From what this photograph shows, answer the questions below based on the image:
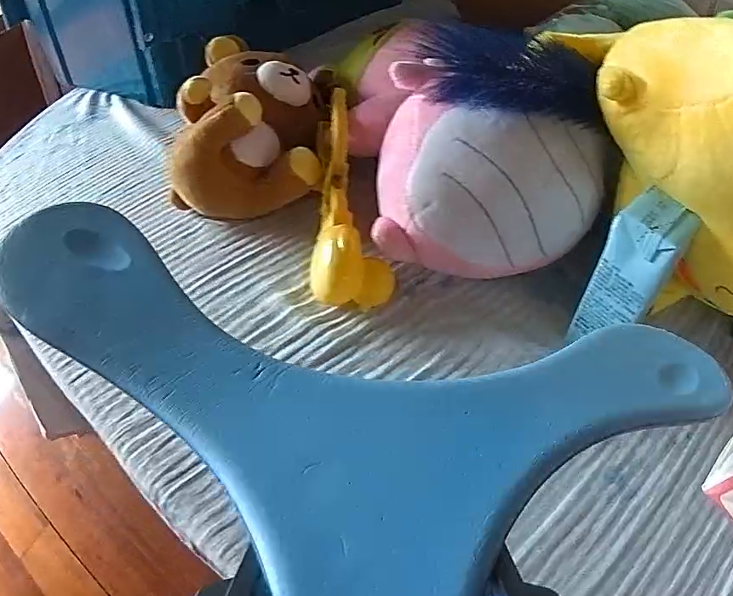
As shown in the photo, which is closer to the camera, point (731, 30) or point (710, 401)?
point (710, 401)

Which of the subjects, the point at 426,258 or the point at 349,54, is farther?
the point at 349,54

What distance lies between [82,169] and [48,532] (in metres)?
0.902

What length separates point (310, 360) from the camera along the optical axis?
332 millimetres

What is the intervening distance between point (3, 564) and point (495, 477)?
4.279ft

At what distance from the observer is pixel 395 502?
4.07 inches

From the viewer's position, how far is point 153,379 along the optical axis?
0.391 feet

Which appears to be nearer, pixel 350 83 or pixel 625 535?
pixel 625 535

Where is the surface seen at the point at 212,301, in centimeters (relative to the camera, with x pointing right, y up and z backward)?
(-11.0, 0.0, -36.7)

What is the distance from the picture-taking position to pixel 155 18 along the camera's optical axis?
0.451 metres

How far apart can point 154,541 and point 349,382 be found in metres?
1.043

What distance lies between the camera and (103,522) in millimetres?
969

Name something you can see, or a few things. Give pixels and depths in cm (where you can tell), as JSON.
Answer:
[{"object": "bed", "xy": [630, 530], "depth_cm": 25.4}, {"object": "light blue packet", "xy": [630, 258], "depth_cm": 26.8}, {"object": "brown bear", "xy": [247, 130], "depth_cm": 36.6}, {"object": "blue plastic hanger", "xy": [340, 428]}, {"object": "yellow clip", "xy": [340, 241], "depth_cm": 33.4}, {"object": "yellow Pikachu", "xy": [724, 156], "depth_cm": 21.6}]

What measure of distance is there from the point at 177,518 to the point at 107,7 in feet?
1.821

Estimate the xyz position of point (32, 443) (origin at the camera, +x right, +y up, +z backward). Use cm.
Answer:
(-85.2, -32.4, -109.8)

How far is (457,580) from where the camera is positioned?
0.297 ft

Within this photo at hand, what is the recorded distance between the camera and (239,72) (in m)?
0.407

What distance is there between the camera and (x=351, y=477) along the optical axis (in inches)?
4.23
